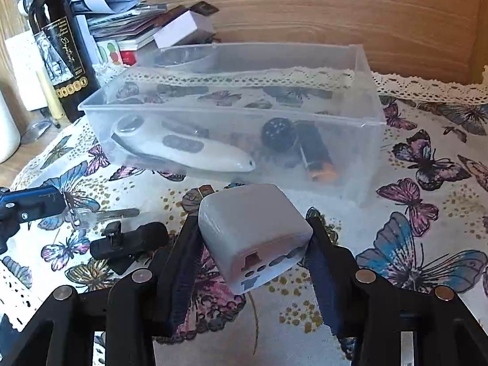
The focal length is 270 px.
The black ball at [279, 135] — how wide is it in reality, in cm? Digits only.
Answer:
2.4
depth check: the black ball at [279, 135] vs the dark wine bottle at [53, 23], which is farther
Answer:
dark wine bottle
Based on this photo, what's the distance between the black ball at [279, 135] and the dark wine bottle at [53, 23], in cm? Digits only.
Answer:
34.7
